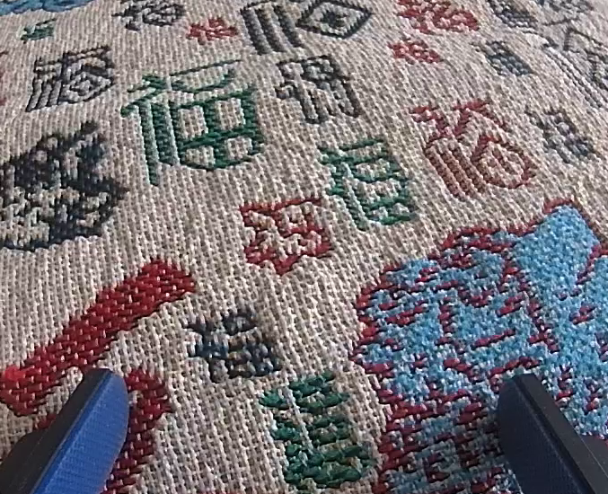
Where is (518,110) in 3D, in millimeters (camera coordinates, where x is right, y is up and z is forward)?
(74, 47, 177)

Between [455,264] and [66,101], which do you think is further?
[66,101]

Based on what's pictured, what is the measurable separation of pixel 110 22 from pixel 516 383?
0.207 m

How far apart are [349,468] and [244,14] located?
0.594 feet

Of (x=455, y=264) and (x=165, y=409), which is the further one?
(x=455, y=264)

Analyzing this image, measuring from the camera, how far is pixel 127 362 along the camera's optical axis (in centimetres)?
12.4

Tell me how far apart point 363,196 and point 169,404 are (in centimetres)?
7.7

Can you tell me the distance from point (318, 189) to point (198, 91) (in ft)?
0.193

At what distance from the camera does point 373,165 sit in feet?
0.533

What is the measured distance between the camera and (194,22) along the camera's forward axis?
0.212 m

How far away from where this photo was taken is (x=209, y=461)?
0.111m

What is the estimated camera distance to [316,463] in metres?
0.111

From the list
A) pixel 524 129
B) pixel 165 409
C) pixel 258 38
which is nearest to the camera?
pixel 165 409

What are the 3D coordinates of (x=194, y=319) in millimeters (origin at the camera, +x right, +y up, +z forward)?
(-26, -17, 131)

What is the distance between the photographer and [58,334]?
0.128m

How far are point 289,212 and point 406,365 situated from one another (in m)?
0.053

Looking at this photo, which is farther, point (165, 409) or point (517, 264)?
point (517, 264)

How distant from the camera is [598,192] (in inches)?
6.10

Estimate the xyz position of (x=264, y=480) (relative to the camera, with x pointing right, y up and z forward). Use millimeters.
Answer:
(-8, -49, 109)

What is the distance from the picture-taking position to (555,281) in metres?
0.136

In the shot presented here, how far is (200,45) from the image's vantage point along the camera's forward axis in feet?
0.665

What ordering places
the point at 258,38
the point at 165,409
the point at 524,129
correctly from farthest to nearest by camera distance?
the point at 258,38 → the point at 524,129 → the point at 165,409

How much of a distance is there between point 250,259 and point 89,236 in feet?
0.152
